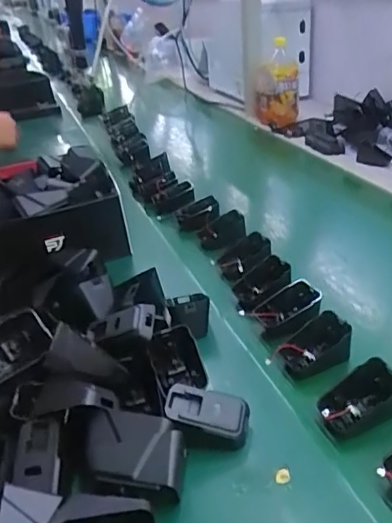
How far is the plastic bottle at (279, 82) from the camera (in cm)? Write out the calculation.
Endpoints: (276, 37), (276, 128)
Real span ≈ 22.9 cm
Span in pixels = 128 − 37 = 91 px
Focal length ≈ 530 px
Depth = focal length × real span / span in pixels = 530 × 22.9 / 91 = 133.4 cm
